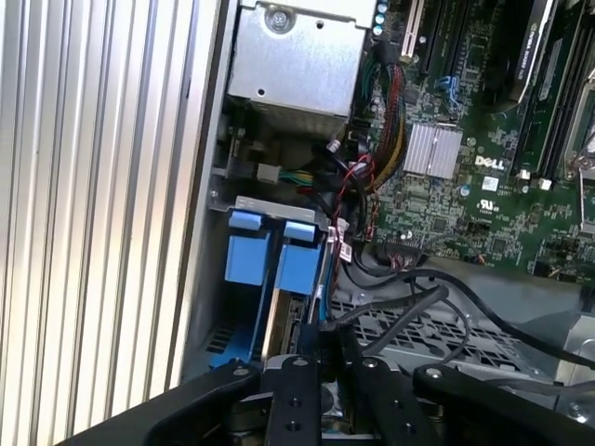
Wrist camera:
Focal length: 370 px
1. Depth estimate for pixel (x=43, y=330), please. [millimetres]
Approximately 378 millimetres.
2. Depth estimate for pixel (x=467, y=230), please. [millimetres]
Approximately 336 millimetres.
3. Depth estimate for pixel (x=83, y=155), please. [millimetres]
Approximately 357 millimetres.
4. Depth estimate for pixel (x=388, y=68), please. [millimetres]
Approximately 253 millimetres.
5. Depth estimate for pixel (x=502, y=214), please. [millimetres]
Approximately 334 millimetres.
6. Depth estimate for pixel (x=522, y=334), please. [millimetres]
Approximately 298 millimetres.
